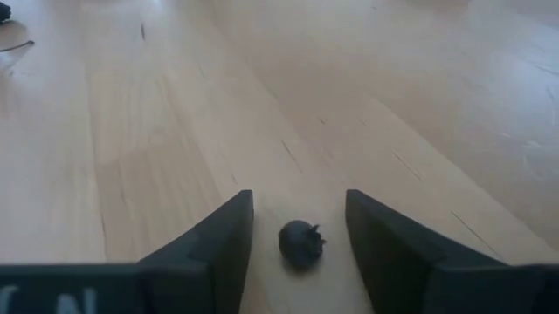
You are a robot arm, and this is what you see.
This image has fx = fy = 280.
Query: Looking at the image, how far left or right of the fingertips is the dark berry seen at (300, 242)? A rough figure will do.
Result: 3 millimeters left
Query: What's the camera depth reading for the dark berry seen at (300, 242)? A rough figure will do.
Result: 96 millimeters
